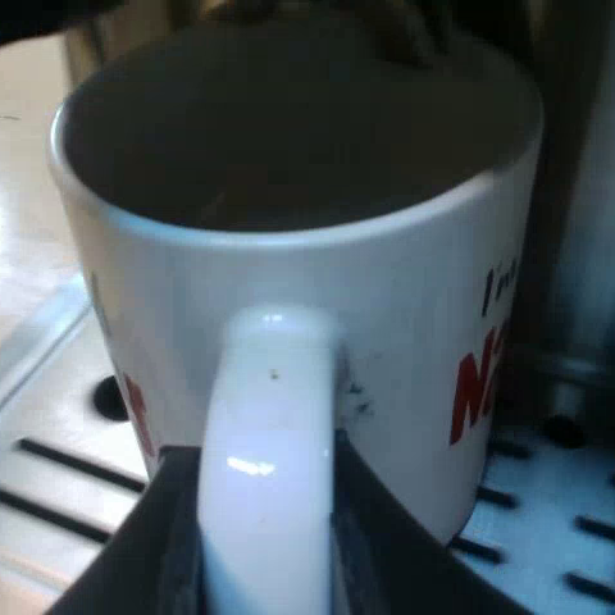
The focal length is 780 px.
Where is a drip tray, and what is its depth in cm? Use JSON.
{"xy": [0, 499], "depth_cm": 19.1}
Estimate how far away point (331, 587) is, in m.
0.086
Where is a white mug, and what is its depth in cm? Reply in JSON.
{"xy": [256, 342], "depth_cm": 10.8}
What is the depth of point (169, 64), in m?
0.159
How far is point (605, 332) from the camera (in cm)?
20.0
